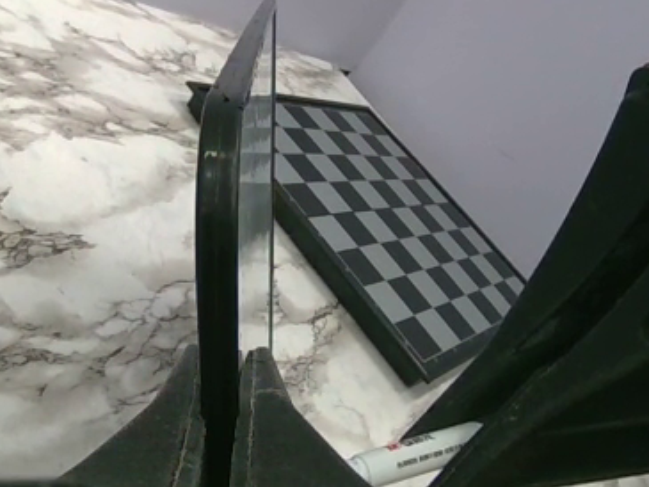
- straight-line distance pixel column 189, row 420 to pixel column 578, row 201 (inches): 5
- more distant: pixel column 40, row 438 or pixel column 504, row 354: pixel column 40, row 438
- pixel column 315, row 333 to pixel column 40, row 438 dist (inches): 9
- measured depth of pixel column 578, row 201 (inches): 8
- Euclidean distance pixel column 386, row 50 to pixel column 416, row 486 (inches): 29
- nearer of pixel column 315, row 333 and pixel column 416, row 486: pixel column 416, row 486
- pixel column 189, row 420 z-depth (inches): 4
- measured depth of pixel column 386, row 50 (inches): 39
